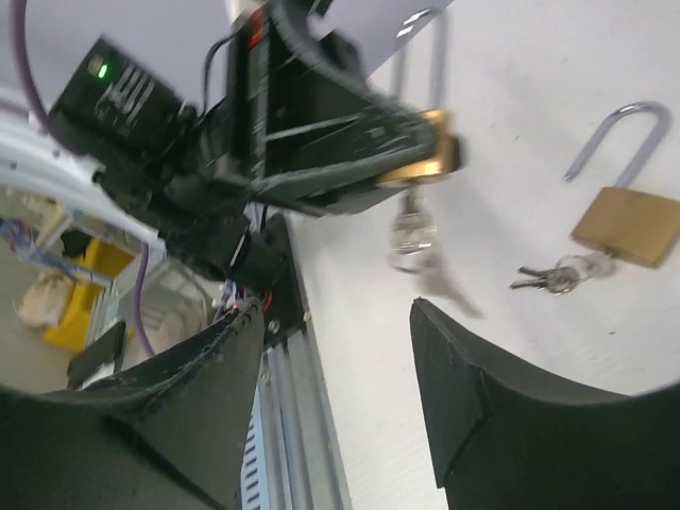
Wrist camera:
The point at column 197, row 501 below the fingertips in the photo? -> Yes
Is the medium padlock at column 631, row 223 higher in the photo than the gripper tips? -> Yes
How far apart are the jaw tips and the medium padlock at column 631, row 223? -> About 23.4 cm
